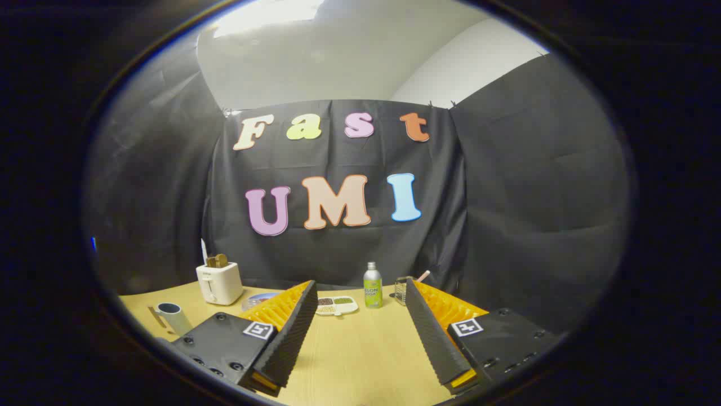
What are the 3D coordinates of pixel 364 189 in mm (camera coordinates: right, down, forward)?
(2, -129, 1014)

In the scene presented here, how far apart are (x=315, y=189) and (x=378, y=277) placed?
2.162 feet

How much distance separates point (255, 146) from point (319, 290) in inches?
45.00

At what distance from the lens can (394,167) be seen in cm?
105.5

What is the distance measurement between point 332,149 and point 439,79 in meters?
1.127

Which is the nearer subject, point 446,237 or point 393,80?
point 446,237

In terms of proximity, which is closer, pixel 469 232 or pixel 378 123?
pixel 469 232

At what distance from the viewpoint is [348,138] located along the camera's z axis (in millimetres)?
1089

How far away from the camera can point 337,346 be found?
0.326 meters

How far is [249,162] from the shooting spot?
103.6cm

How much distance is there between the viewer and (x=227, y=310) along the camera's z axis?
408 millimetres

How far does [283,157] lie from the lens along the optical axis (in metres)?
1.047

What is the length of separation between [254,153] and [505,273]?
1658 millimetres

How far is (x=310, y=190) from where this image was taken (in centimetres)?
99.4

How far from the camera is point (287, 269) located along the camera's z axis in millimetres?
908

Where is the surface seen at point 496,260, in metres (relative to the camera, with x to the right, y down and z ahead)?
(0.627, 0.275, 0.681)

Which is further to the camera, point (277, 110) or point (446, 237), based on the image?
point (277, 110)

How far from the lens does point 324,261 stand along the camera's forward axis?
0.923 metres

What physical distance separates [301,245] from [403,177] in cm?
71.7

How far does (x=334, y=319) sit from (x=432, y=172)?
0.987 m

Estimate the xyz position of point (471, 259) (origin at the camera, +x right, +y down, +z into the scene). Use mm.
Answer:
(580, 306, 846)
